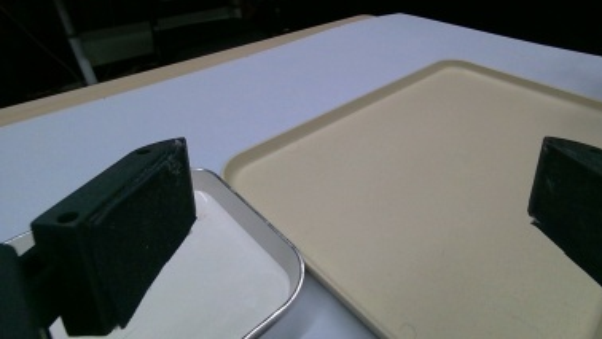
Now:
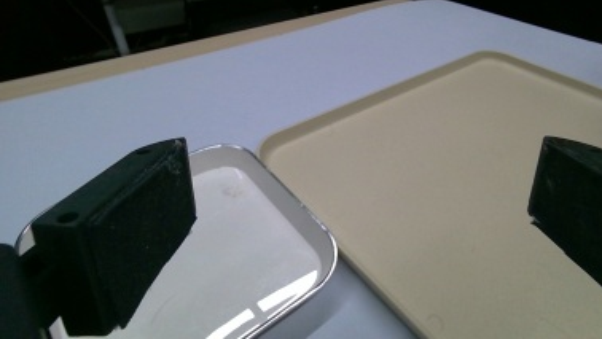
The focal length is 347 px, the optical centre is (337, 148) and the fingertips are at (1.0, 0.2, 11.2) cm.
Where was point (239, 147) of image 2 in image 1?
[203, 169]
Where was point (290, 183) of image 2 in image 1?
[255, 202]
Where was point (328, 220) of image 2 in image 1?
[295, 236]
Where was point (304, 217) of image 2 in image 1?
[271, 235]
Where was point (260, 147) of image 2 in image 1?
[224, 168]
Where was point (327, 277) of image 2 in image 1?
[294, 295]
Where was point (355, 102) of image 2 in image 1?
[321, 117]
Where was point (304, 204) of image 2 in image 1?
[270, 222]
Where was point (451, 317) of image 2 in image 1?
[424, 325]
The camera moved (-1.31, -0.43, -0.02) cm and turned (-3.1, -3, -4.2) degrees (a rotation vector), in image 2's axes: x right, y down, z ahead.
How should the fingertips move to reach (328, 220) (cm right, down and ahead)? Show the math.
Match in image 1: (295, 236)
Lens distortion: small
With the camera's turn undone = (295, 236) rotated by (3.1, 3, 4.2) degrees = (308, 213)
Shift in x = 308 − 328 = -20 px
Pixels from centre = 308 − 337 = -29 px
Depth = (focal length × move right − pixels from centre × move ahead) / shift = (347 × (-1.31) − (-29) × (-0.02)) / (-20) = (-454.57 − 0.58) / (-20) = -455.15 / (-20) = 22.8 cm
Right of the camera = (x − centre x) × depth / focal length = (328 − 337) × 22.8 / 347 = -0.6 cm
Down from the camera = (y − centre y) × depth / focal length = (220 − 148) × 22.8 / 347 = 4.7 cm
From the fingertips = (right, down, depth) − fingertips = (-0.6, 4.7, 22.8) − (1.0, 0.2, 11.2) = (-1.6, 4.5, 11.6) cm
Between the fingers? no
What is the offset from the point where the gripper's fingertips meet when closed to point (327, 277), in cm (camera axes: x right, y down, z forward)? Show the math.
Match in image 1: (294, 295)
Lens distortion: small
With the camera's turn undone = (294, 295) rotated by (3.1, 3, 4.2) degrees = (303, 270)
Shift in x = 303 − 327 = -24 px
Pixels from centre = 303 − 337 = -34 px
Depth = (focal length × move right − pixels from centre × move ahead) / shift = (347 × (-1.31) − (-34) × (-0.02)) / (-24) = (-454.57 − 0.68) / (-24) = -455.25 / (-24) = 19.0 cm
Right of the camera = (x − centre x) × depth / focal length = (327 − 337) × 19.0 / 347 = -0.5 cm
Down from the camera = (y − centre y) × depth / focal length = (277 − 148) × 19.0 / 347 = 7.1 cm
From the fingertips = (right, down, depth) − fingertips = (-0.5, 7.1, 19.0) − (1.0, 0.2, 11.2) = (-1.5, 6.9, 7.8) cm
Between the fingers? no
